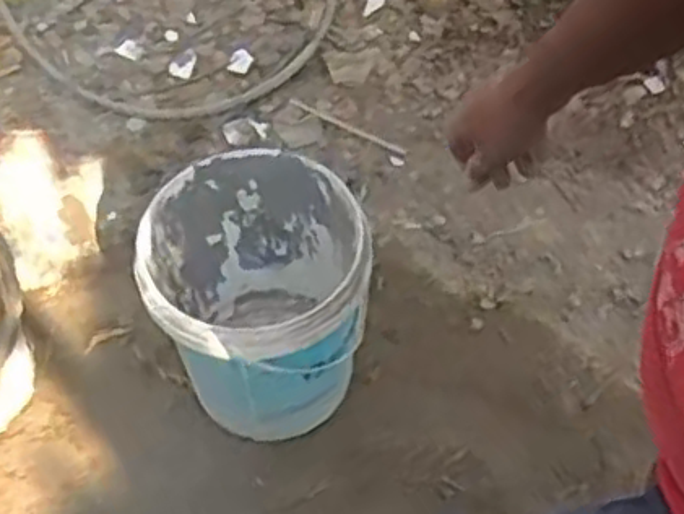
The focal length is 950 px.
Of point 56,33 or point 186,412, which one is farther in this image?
point 56,33

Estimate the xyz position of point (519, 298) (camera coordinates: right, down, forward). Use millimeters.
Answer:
(316, 74, 1694)

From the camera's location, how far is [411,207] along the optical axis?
1.80 metres

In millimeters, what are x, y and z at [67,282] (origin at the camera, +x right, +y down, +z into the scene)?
(-497, 46, 1699)

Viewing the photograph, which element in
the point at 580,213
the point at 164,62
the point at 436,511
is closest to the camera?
the point at 436,511

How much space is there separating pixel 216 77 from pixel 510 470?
1009 mm

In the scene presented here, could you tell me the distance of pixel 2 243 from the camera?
173.7cm

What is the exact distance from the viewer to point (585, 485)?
148.5 centimetres

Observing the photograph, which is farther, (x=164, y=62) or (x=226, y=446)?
(x=164, y=62)

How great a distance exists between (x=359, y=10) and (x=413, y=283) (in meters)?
0.71

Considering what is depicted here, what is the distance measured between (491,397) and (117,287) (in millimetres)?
686

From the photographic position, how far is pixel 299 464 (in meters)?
1.51

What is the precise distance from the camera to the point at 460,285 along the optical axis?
171.3 centimetres

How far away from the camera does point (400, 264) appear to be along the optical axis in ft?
5.66

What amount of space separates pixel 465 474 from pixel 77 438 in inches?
24.78

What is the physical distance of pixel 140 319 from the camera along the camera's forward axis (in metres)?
1.65

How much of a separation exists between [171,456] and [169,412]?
0.245ft

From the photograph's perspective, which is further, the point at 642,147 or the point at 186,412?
the point at 642,147

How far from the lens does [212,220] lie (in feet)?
4.82

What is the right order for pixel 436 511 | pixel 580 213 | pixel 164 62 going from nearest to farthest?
pixel 436 511
pixel 580 213
pixel 164 62

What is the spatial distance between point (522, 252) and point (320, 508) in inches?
24.11

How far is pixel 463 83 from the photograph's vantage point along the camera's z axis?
6.388ft

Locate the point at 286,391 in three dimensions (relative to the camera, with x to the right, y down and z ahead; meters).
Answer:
(-0.085, 0.206, 1.450)
